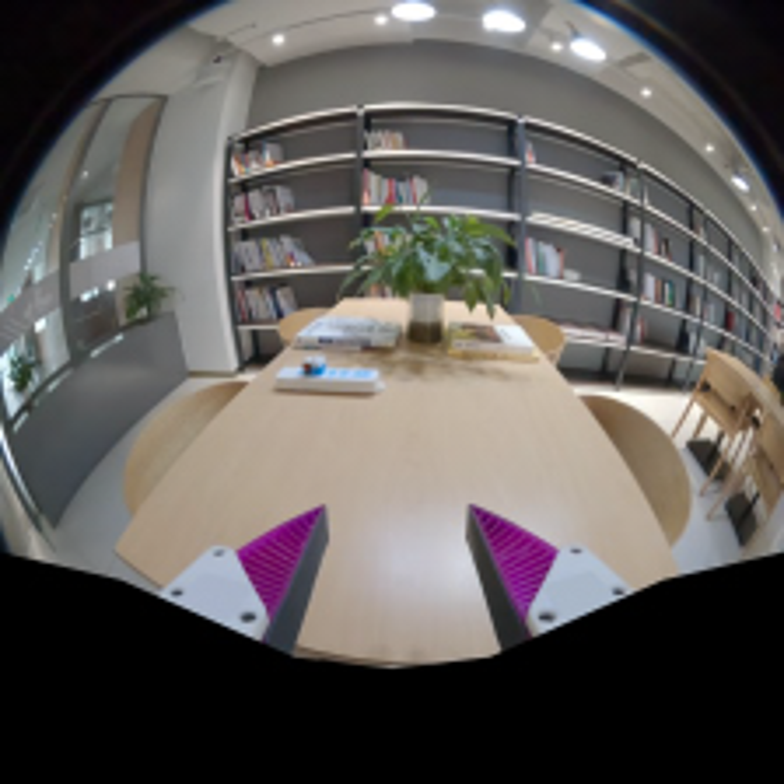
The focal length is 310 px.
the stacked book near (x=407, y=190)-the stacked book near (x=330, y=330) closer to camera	stacked book near (x=330, y=330)
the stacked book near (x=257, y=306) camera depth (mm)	2257
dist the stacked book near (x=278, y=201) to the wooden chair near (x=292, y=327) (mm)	1428
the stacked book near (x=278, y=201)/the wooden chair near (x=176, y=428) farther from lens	stacked book
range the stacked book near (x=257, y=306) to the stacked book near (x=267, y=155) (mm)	1260
